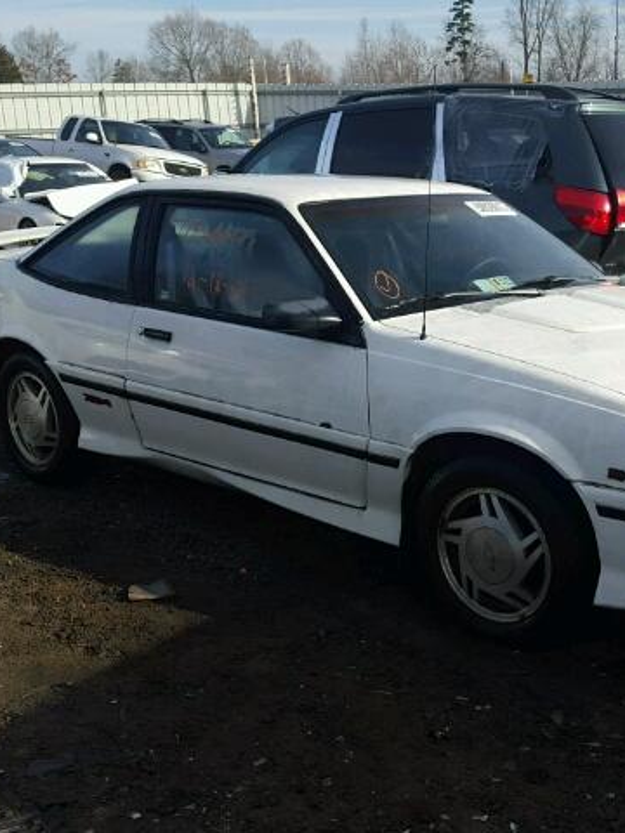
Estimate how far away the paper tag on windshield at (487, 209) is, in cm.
506.1
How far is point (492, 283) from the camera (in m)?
4.60
